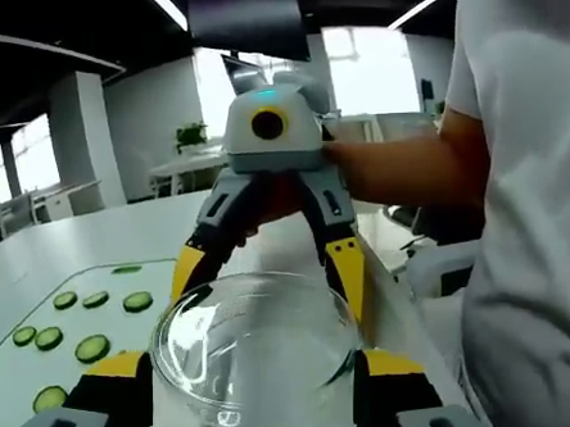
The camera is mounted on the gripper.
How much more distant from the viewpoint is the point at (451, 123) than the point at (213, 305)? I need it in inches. 5.7 in
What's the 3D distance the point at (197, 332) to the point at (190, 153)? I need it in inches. 106.3 in
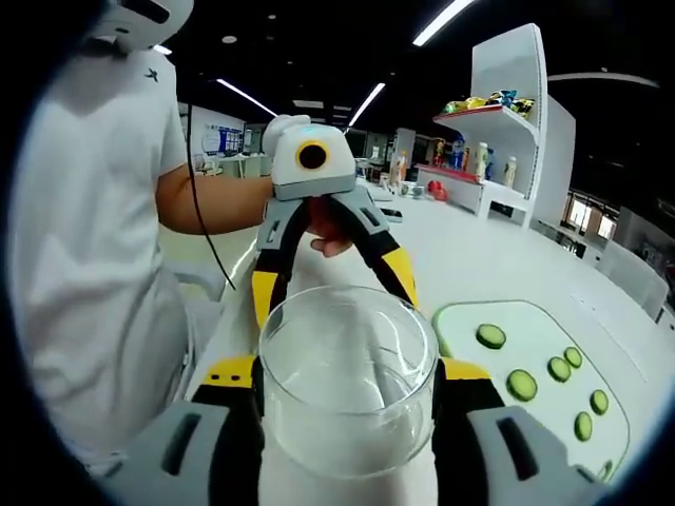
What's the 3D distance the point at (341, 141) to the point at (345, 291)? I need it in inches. 4.9 in
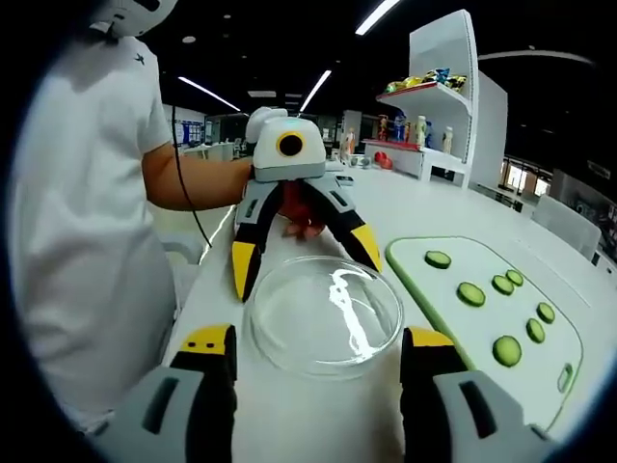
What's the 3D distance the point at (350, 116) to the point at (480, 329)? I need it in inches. 265.5 in
